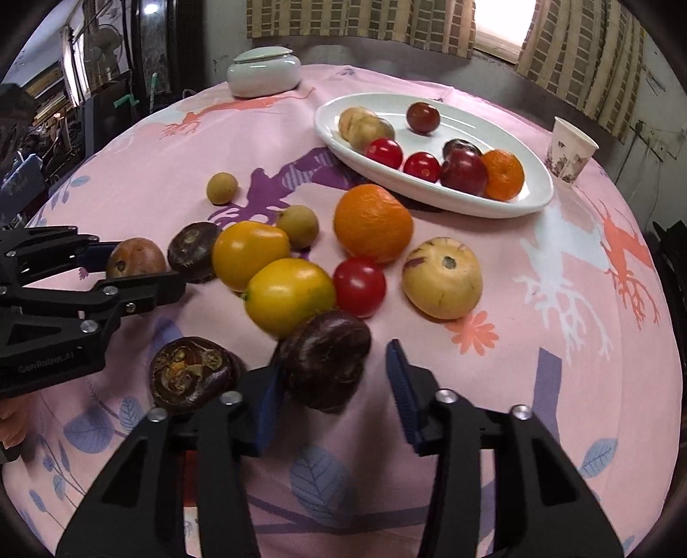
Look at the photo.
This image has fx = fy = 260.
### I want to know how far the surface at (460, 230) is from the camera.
180 millimeters

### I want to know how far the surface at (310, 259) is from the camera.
158 millimeters

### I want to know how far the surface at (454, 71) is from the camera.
662 millimeters

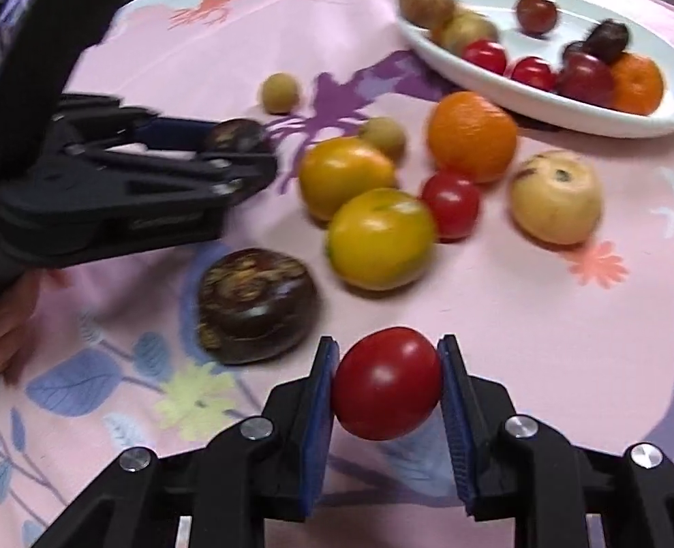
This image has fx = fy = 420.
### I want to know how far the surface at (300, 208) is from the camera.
199 millimeters

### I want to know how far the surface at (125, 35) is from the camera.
363 millimeters

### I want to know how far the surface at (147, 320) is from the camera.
169 millimeters

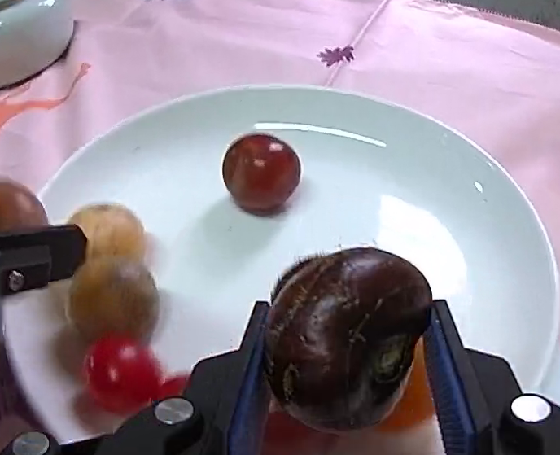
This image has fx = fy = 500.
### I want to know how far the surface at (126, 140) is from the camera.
282 millimeters

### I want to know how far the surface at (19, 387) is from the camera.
199 millimeters

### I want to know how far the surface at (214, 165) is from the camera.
294 millimeters

